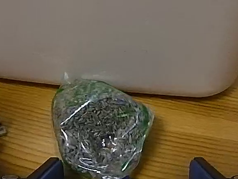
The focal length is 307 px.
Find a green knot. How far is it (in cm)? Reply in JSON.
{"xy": [100, 133], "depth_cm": 13.7}
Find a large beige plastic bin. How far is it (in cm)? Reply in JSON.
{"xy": [66, 1], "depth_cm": 14.3}
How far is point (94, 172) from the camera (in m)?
0.13
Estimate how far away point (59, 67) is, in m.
0.18
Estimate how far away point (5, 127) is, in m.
0.19
